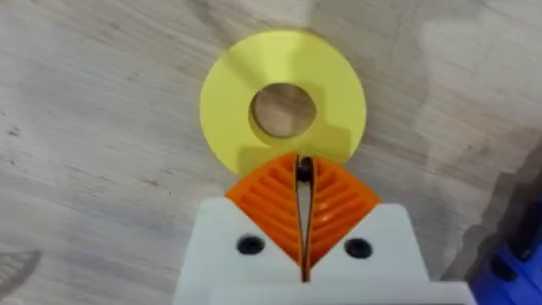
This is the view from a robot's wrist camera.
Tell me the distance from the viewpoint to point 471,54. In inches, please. 7.6 inches.
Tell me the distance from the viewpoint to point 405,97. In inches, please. 8.1 inches.
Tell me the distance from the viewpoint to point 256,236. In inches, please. 5.8 inches.
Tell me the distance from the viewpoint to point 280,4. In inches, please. 7.4 inches.
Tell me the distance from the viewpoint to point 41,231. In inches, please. 10.3 inches.
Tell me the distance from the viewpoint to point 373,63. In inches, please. 7.8 inches.
